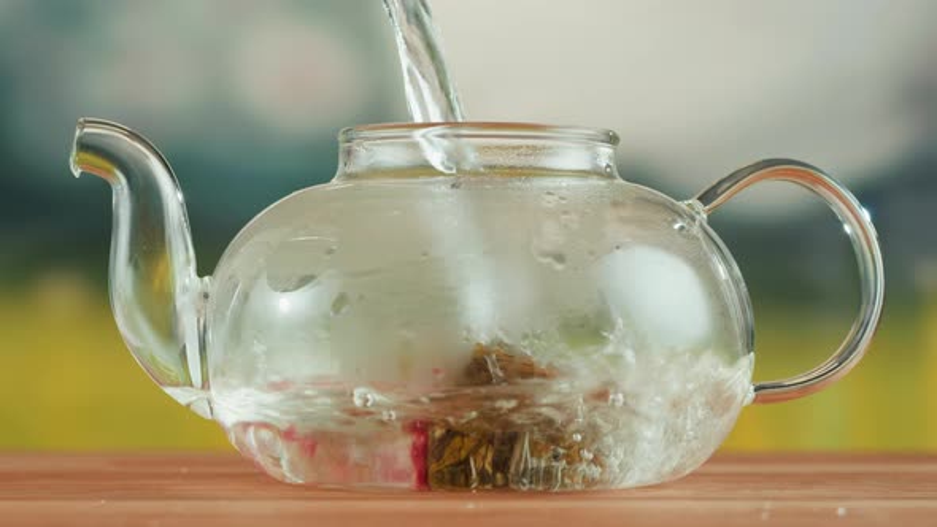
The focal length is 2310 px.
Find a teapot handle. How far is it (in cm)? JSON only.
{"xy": [861, 248], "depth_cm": 61.2}
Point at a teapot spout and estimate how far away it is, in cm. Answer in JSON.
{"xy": [151, 259], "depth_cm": 60.0}
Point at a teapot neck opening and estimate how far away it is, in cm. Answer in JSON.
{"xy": [475, 151], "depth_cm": 57.7}
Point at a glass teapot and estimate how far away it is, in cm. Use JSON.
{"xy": [459, 310], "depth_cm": 54.9}
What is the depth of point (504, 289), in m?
0.552
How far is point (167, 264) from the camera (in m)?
0.601
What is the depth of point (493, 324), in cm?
54.9
